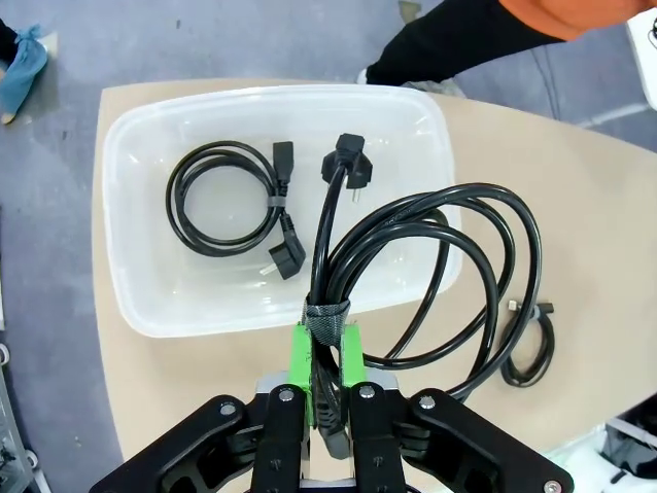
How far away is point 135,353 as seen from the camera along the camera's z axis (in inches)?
15.74

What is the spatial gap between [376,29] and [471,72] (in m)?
0.466

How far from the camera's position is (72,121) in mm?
1136

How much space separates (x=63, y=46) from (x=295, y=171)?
1465 mm

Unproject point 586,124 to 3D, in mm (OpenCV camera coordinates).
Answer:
(1025, -493, 1181)

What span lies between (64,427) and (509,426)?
5.167 feet

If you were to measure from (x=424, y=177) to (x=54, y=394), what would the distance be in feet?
5.102

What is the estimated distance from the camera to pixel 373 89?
33.9 cm

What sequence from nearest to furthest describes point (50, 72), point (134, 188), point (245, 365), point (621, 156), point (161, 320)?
1. point (161, 320)
2. point (134, 188)
3. point (245, 365)
4. point (621, 156)
5. point (50, 72)

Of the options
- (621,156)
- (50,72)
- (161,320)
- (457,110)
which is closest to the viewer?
(161,320)

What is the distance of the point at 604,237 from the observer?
1.837ft

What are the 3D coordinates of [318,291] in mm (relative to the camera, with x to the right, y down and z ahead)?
(-4, 18, 148)

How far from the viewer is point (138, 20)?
46.16 inches

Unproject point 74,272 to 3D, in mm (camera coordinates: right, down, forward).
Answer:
(-931, 90, 1150)

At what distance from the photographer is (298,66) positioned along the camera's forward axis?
130.6 centimetres

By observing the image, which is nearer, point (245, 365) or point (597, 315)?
point (245, 365)

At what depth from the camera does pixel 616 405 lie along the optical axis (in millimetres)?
590

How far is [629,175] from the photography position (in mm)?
582

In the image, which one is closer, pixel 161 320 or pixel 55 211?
pixel 161 320

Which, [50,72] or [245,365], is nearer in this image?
[245,365]

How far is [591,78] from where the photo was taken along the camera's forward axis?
5.454 feet

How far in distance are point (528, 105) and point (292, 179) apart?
1.620 m

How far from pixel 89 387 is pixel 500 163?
1500 millimetres
